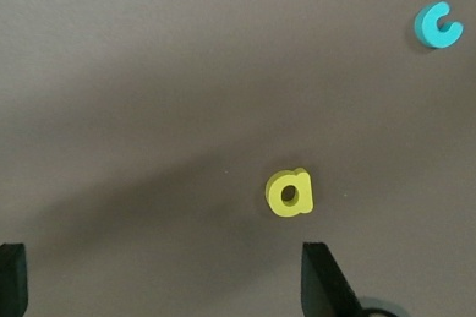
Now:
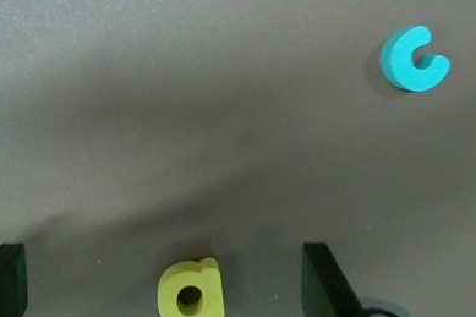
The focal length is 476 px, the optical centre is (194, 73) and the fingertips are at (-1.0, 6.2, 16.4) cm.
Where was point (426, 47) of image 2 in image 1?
[446, 16]
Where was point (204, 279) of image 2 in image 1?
[299, 180]
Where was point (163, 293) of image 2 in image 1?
[272, 191]
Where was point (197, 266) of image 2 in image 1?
[293, 172]
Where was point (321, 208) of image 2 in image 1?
[373, 132]
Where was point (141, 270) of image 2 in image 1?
[252, 178]
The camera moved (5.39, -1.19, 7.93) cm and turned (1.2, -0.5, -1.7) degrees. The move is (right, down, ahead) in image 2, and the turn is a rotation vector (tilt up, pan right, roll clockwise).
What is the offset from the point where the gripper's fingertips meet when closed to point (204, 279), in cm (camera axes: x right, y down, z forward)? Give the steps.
In image 1: (299, 180)
Lens distortion: small
With the camera's turn undone = (299, 180) rotated by (-1.2, 0.5, 1.7) degrees = (301, 194)
Shift in x = 301 - 204 = 97 px
Pixels from centre = 301 - 194 = 107 px
Depth = (focal length * move right - pixels from centre * move ahead) / shift = (476 * 5.39 - 107 * 7.93) / 97 = (2565.64 - 848.51) / 97 = 1717.13 / 97 = 17.7 cm
Right of the camera = (x - centre x) * depth / focal length = (204 - 194) * 17.7 / 476 = 0.4 cm
Down from the camera = (y - centre y) * depth / focal length = (279 - 73) * 17.7 / 476 = 7.7 cm
From the fingertips = (right, down, depth) - fingertips = (0.4, 7.7, 17.7) - (-1.0, 6.2, 16.4) = (1.4, 1.5, 1.3) cm
Would the fingertips close on that exact spot? maybe
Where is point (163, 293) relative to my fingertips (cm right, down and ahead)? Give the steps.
In image 1: (272, 191)
Lens distortion: small
With the camera's turn undone = (272, 191) rotated by (-1.2, 0.5, 1.7) degrees = (273, 204)
Shift in x = 273 - 163 = 110 px
Pixels from centre = 273 - 194 = 79 px
Depth = (focal length * move right - pixels from centre * move ahead) / shift = (476 * 5.39 - 79 * 7.93) / 110 = (2565.64 - 626.47) / 110 = 1939.17 / 110 = 17.6 cm
Right of the camera = (x - centre x) * depth / focal length = (163 - 194) * 17.6 / 476 = -1.1 cm
Down from the camera = (y - centre y) * depth / focal length = (293 - 73) * 17.6 / 476 = 8.1 cm
From the fingertips = (right, down, depth) - fingertips = (-1.1, 8.1, 17.6) - (-1.0, 6.2, 16.4) = (-0.1, 1.9, 1.2) cm
Would the fingertips close on that exact spot? no
